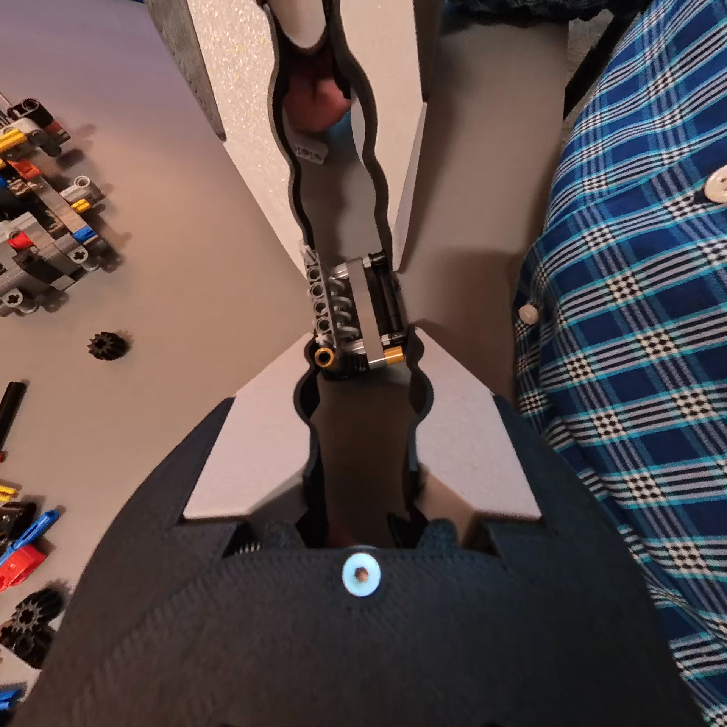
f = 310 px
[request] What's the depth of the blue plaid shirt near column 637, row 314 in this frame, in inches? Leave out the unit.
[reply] 3.8
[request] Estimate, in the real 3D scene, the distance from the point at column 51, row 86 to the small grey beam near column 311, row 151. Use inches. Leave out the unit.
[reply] 6.3
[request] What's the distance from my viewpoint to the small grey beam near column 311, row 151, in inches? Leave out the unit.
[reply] 7.0
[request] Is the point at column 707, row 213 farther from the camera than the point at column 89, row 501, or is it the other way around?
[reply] point at column 89, row 501
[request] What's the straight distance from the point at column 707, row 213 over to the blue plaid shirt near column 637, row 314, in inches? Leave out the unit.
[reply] 1.2
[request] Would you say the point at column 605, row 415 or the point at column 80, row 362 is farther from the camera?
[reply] point at column 80, row 362
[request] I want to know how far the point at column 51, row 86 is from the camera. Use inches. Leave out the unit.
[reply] 7.1
